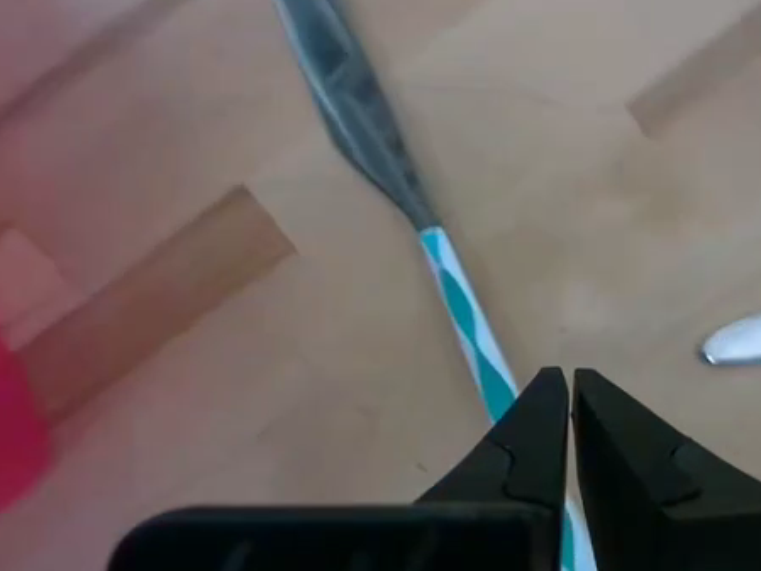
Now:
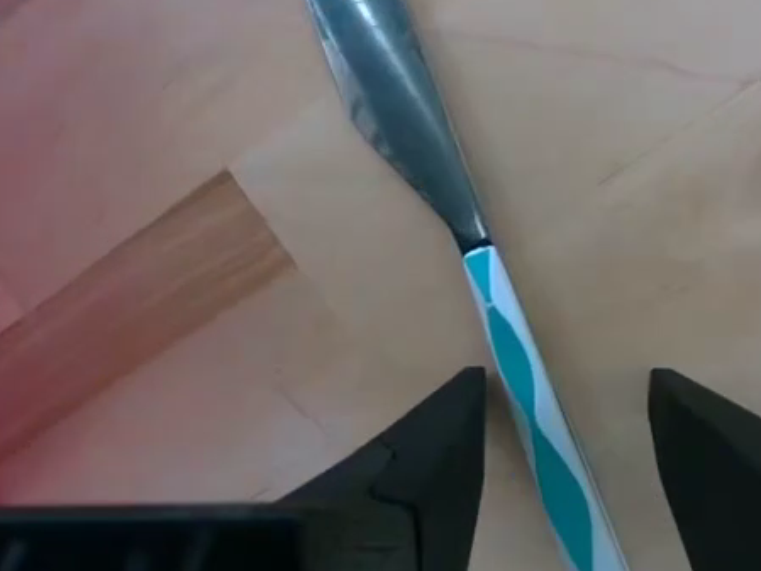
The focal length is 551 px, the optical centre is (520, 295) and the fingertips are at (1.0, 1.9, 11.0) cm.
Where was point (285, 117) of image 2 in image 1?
[286, 146]
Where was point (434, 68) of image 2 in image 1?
[392, 107]
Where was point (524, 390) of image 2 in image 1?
[468, 326]
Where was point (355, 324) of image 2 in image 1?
[342, 292]
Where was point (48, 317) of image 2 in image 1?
[101, 302]
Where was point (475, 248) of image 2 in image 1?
[426, 228]
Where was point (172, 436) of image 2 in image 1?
[201, 390]
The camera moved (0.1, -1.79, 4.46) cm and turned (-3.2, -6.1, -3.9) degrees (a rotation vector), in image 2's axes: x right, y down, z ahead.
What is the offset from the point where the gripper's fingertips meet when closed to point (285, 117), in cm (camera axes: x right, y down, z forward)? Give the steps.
Match in image 1: (286, 146)
Lens distortion: small
With the camera's turn undone = (286, 146) rotated by (3.2, 6.1, 3.9) degrees = (360, 105)
Shift in x = 360 − 285 = 75 px
Pixels from centre = 360 − 520 = -160 px
Depth = (focal length × move right − pixels from centre × move ahead) / shift = (551 × 0.1 − (-160) × 4.46) / 75 = (55.1 − (-713.6)) / 75 = 768.7 / 75 = 10.2 cm
Right of the camera = (x − centre x) × depth / focal length = (285 − 520) × 10.2 / 551 = -4.4 cm
Down from the camera = (y − centre y) × depth / focal length = (117 − 295) × 10.2 / 551 = -3.3 cm
From the fingertips = (right, down, depth) − fingertips = (-4.4, -3.3, 10.2) − (1.0, 1.9, 11.0) = (-5.4, -5.2, -0.8) cm
Between the fingers? no
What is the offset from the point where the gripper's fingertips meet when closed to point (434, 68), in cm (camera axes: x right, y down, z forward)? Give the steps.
Match in image 1: (392, 107)
Lens distortion: small
With the camera's turn undone = (392, 107) rotated by (3.2, 6.1, 3.9) degrees = (465, 69)
Shift in x = 465 − 434 = 31 px
Pixels from centre = 465 − 520 = -55 px
Depth = (focal length × move right − pixels from centre × move ahead) / shift = (551 × 0.1 − (-55) × 4.46) / 31 = (55.1 − (-245.3)) / 31 = 300.4 / 31 = 9.7 cm
Right of the camera = (x − centre x) × depth / focal length = (434 − 520) × 9.7 / 551 = -1.5 cm
Down from the camera = (y − centre y) × depth / focal length = (68 − 295) × 9.7 / 551 = -4.0 cm
From the fingertips = (right, down, depth) − fingertips = (-1.5, -4.0, 9.7) − (1.0, 1.9, 11.0) = (-2.5, -5.9, -1.3) cm
Between the fingers? no
